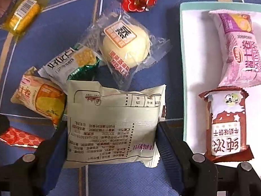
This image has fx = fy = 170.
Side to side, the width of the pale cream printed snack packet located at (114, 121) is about 2.2 inches.
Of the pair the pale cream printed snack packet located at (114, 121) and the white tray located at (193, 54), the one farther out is the white tray.
